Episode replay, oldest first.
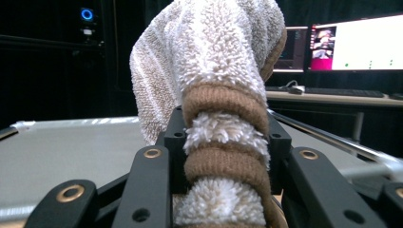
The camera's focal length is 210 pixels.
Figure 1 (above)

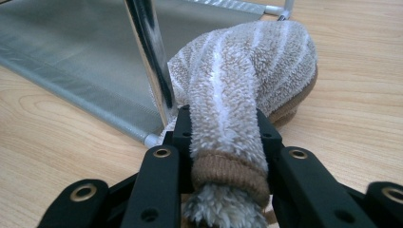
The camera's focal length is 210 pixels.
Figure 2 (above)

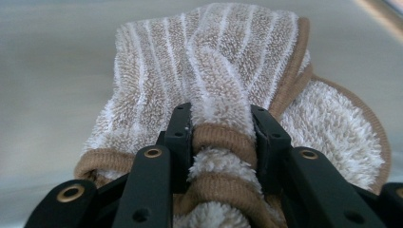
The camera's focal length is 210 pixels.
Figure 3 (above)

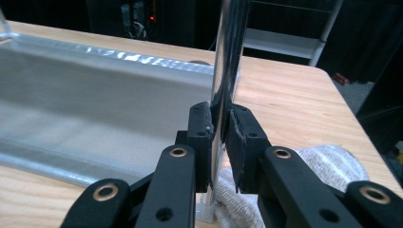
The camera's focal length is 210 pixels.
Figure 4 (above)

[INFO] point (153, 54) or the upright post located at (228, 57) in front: the upright post located at (228, 57)
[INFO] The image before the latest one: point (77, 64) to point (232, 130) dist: 151 mm
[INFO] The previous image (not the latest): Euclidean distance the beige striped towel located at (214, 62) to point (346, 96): 88 mm
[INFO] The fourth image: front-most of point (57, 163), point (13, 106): point (57, 163)
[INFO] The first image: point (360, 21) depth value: 1348 mm
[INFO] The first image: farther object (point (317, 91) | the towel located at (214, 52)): point (317, 91)
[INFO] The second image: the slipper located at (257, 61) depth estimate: 107 mm
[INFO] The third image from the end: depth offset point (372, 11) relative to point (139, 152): 137 mm
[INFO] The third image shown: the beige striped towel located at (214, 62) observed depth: 110 mm
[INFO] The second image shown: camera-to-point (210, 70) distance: 94 mm
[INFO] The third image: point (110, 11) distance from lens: 215 mm
